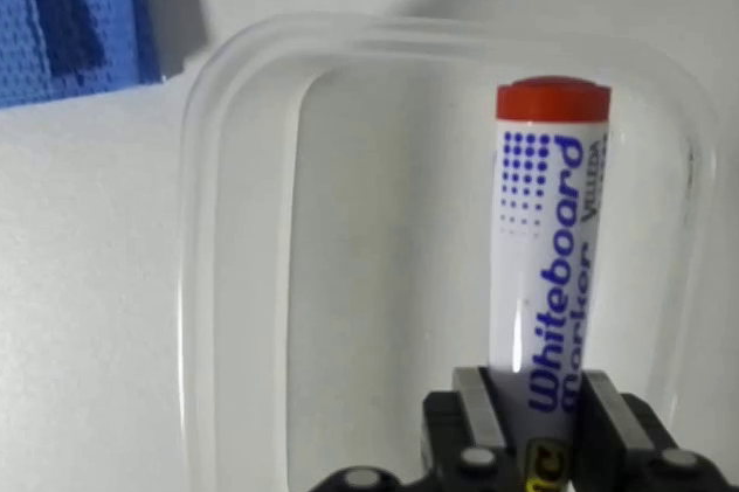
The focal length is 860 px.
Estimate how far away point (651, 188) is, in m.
0.23
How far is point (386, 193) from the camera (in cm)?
23.7
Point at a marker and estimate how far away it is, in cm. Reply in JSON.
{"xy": [550, 106], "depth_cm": 14.0}
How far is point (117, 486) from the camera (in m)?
0.28
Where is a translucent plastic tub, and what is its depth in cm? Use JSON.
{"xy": [342, 103], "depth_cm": 22.9}
